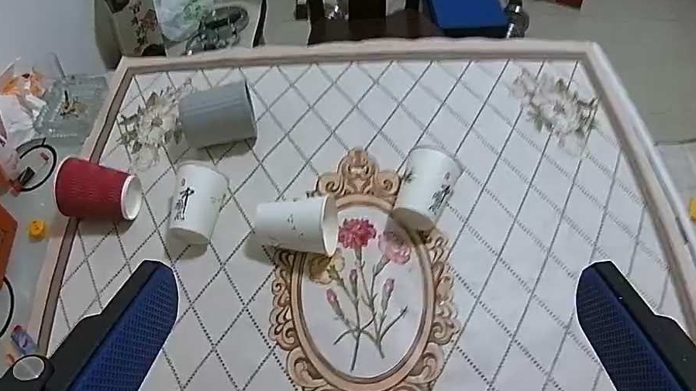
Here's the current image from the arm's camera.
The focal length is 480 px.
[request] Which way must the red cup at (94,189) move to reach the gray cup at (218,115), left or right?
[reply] right
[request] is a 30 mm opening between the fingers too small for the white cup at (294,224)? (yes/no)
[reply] yes
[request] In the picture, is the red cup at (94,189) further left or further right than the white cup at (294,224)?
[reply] left
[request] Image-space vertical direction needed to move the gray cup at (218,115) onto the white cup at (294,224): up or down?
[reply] down
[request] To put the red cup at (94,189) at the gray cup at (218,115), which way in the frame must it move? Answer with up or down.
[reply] up
